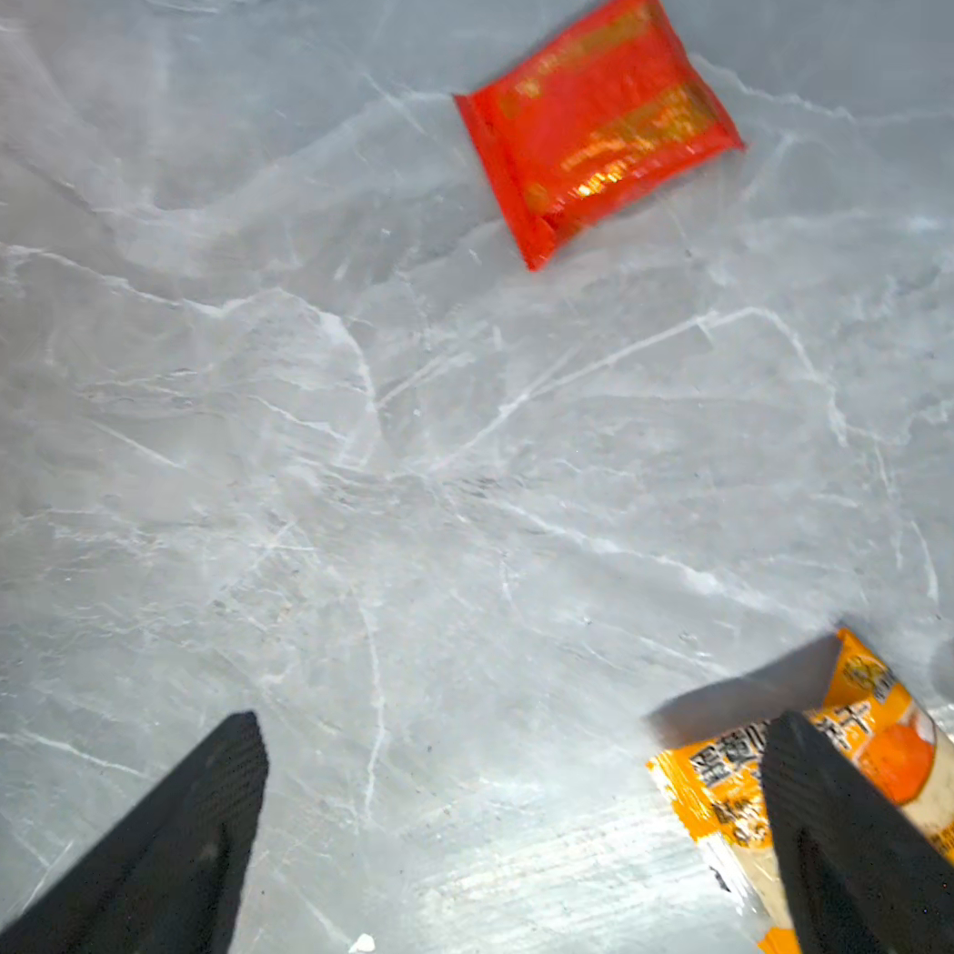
The red packet at (598,122) is roughly 9 cm across.
distance from the yellow-orange packet at (915,774) to the red packet at (598,122) is roughly 25 cm
